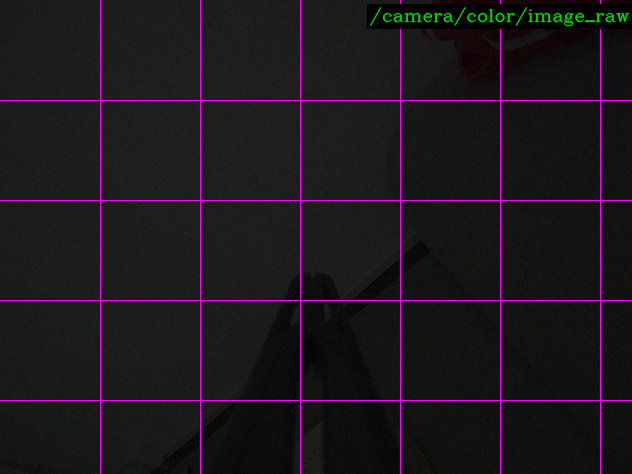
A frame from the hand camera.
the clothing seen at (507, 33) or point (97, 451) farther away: Point (97, 451).
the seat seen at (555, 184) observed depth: 8.0 in.
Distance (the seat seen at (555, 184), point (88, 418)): 44.9 in.
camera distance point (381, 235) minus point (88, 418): -5.4 in.
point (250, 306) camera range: 28.7 in.
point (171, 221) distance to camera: 24.0 in.
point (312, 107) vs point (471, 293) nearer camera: Point (471, 293).
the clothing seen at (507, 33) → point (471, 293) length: 8.7 in.
